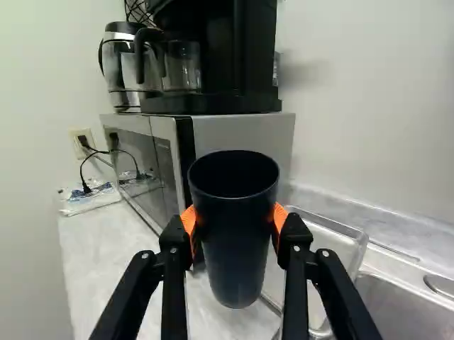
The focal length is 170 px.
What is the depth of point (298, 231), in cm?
13.1
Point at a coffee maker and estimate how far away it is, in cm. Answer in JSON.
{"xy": [213, 57], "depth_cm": 36.5}
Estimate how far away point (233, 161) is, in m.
0.180
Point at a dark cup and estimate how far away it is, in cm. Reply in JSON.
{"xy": [234, 258], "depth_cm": 14.1}
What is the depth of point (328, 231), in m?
0.483
